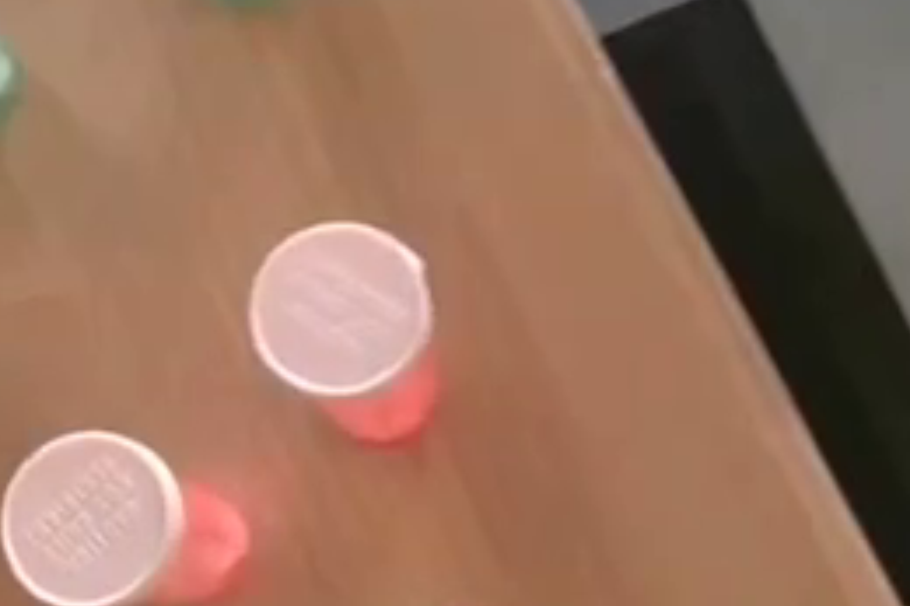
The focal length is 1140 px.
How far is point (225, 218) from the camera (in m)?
0.23
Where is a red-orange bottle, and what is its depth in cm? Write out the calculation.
Pixel: (337, 313)
Edge pixels: (258, 344), (432, 325)
Apparent span = sqrt((432 - 258)**2 + (344 - 325)**2) = 175 px
Actual span ~ 2.5 cm
Depth = focal length * actual span / apparent span = 1140 * 2.5 / 175 = 16.3 cm
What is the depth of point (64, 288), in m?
0.24
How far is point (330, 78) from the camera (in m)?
0.24
